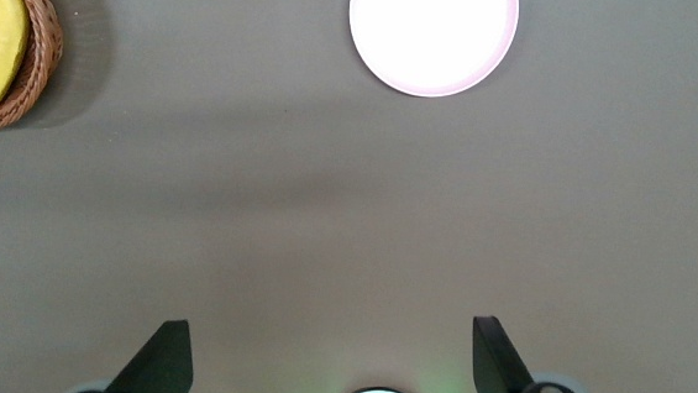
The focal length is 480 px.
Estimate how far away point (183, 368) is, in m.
0.14
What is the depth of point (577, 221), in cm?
63.5
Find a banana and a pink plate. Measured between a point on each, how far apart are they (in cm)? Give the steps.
Banana: pixel (0, 26), depth ≈ 54.2 cm
Pink plate: pixel (434, 10), depth ≈ 56.8 cm
Difference across the image ≈ 50.0 cm
Depth difference = 56.8 - 54.2 = 2.6 cm
Straight-line distance = √(difference across the image² + depth difference²) = √(50.0² + 2.6²) = 50.1 cm
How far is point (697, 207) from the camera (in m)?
0.62
